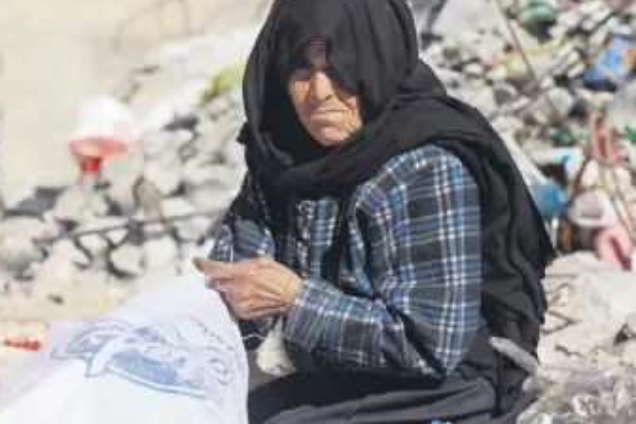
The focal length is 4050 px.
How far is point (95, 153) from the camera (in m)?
13.57
